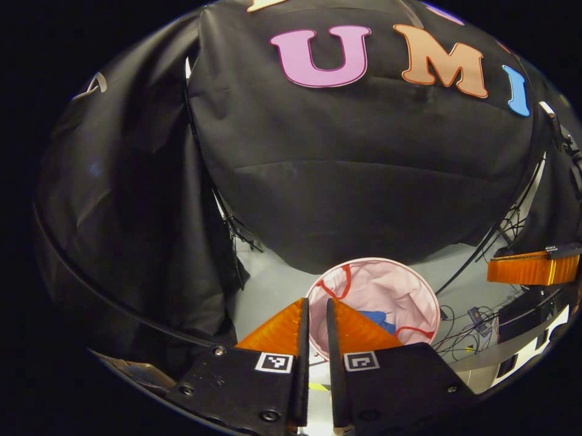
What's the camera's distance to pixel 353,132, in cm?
50.5 cm
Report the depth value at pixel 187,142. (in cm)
60.6 cm
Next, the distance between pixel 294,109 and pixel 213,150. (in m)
0.341 m
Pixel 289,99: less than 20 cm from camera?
No
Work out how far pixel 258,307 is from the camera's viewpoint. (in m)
0.911 m
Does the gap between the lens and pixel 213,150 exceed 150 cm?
No
